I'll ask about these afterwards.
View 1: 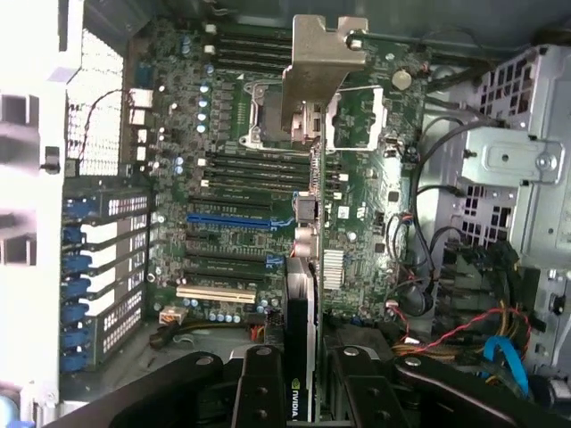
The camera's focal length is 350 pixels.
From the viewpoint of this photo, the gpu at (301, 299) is 132 mm away.
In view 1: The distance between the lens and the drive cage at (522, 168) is 300 mm.
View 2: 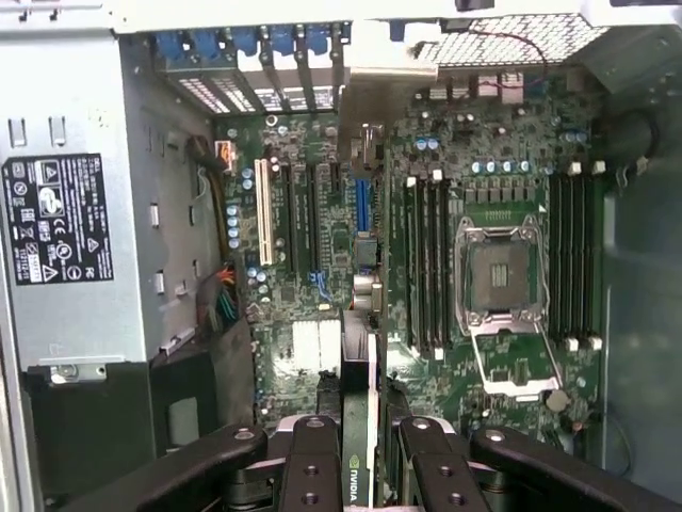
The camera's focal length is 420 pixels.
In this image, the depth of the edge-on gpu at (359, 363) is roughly 132 mm.
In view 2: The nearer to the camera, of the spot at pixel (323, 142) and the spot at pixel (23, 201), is the spot at pixel (23, 201).
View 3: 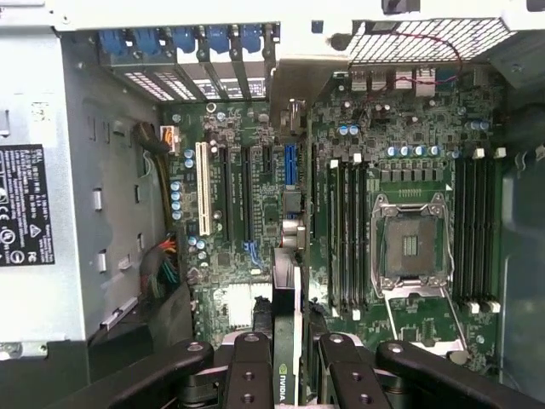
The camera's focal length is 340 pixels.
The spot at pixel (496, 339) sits 335 mm from the camera.
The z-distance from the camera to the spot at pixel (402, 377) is 93 mm.
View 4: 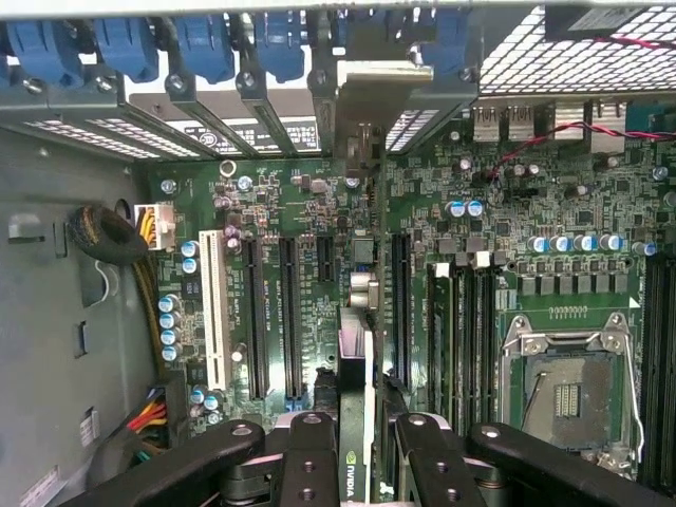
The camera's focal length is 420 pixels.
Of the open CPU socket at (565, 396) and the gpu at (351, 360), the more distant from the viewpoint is the open CPU socket.
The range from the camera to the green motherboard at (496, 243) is 230 mm.
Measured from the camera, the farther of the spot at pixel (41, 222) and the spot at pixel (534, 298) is the spot at pixel (534, 298).
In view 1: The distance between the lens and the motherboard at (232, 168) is 377 mm.
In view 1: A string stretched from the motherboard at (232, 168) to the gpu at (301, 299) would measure 266 mm.
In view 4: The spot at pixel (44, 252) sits 154 mm from the camera.
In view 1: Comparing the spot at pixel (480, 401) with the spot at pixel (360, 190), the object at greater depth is the spot at pixel (360, 190).
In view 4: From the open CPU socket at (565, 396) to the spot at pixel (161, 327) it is 232 mm.
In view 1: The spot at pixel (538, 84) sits 295 mm from the camera.
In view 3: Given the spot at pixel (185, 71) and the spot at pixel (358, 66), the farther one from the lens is the spot at pixel (358, 66).
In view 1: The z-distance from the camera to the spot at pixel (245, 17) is 351 mm.
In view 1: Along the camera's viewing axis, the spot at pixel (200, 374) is 92 mm out.
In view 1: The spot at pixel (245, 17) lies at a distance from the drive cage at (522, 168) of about 297 mm.
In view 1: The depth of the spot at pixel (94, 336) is 285 mm.
